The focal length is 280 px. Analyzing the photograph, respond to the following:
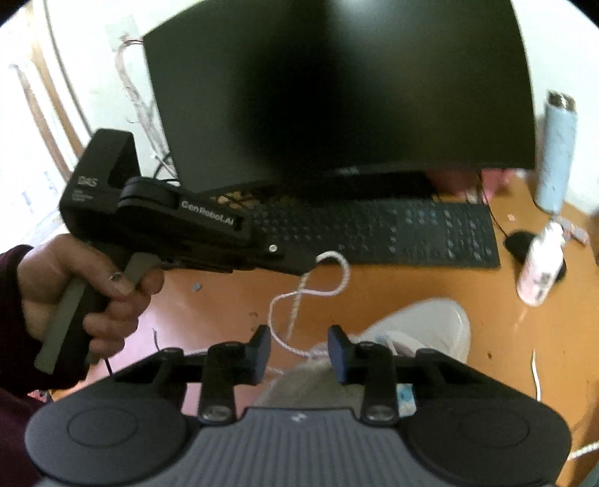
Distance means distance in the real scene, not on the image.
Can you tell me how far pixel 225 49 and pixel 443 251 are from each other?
41.1 cm

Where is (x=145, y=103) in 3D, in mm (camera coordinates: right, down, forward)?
(-354, -372, 495)

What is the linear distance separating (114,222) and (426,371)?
17.6 cm

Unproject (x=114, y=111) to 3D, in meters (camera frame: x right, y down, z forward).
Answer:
(-0.424, -0.352, 0.467)

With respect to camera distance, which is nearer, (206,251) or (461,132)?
(206,251)

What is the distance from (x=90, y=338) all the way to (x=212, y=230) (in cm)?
10.9

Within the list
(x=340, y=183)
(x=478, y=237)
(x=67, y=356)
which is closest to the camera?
(x=67, y=356)

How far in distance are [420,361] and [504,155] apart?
343mm

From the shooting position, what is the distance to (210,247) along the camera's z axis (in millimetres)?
171

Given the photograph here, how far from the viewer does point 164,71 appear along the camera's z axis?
32.8 cm

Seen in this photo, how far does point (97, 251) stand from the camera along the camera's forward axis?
0.462ft

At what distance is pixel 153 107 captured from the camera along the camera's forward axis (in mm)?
511

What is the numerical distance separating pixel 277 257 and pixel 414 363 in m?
0.12

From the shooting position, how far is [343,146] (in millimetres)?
337

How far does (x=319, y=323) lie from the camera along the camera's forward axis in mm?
343

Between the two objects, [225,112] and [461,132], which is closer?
[461,132]

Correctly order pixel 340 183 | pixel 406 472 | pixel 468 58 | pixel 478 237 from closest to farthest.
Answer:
pixel 406 472
pixel 468 58
pixel 478 237
pixel 340 183

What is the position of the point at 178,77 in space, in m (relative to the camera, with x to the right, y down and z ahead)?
(-0.186, -0.286, 0.330)

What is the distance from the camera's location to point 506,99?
232mm

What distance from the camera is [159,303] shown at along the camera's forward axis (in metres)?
0.46

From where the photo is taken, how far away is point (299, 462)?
3.9 cm

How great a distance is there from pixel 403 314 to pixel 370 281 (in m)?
0.11

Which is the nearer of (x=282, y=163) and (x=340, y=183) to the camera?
(x=282, y=163)
